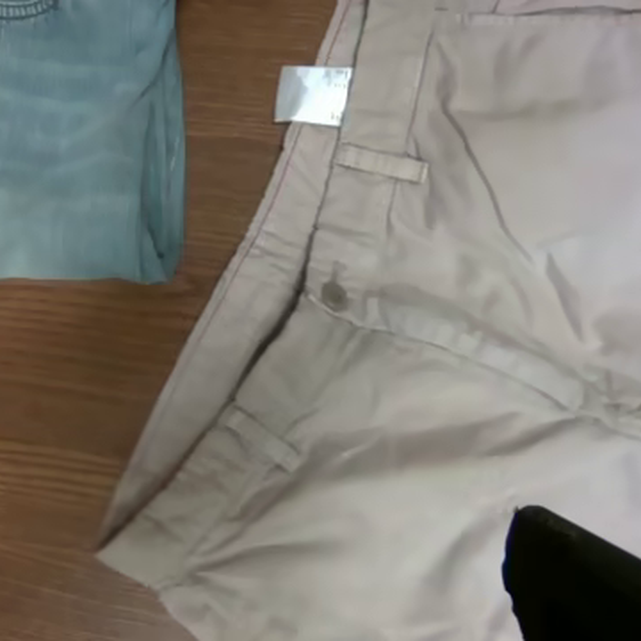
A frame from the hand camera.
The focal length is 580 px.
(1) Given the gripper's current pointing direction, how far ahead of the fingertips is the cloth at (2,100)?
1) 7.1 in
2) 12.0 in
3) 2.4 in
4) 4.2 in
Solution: 2)
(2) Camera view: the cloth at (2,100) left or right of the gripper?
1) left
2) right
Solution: 1)
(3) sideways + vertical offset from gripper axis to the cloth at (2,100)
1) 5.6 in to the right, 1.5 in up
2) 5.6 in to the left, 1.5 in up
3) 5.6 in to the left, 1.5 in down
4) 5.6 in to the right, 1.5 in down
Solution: 2)
